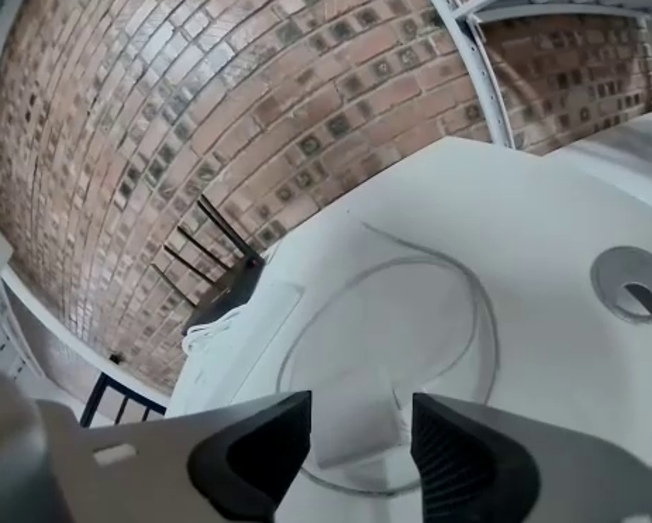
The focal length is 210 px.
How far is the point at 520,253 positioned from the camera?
12.7 centimetres

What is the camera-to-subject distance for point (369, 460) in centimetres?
9.5

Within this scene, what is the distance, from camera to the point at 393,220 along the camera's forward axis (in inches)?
11.43

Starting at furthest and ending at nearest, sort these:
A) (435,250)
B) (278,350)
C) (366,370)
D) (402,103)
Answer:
(402,103) → (278,350) → (435,250) → (366,370)

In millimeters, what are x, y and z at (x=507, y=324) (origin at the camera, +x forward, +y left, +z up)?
(99, -113, -37)

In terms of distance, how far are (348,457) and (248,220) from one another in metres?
0.598

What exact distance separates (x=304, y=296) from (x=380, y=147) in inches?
15.57

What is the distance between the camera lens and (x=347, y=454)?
0.349 feet

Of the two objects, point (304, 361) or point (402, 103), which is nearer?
point (304, 361)

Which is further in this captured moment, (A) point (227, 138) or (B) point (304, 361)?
(A) point (227, 138)

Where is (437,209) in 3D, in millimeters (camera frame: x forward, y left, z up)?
(242, -136, 69)

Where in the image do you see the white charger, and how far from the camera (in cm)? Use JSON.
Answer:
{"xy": [348, 446], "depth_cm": 11.1}

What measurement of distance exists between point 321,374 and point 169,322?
3.308 ft

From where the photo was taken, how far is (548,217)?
0.126 metres

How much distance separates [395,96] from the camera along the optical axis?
40.4 cm

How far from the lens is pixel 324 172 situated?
1.700 ft

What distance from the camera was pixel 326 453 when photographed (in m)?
0.116

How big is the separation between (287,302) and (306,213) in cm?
33.3
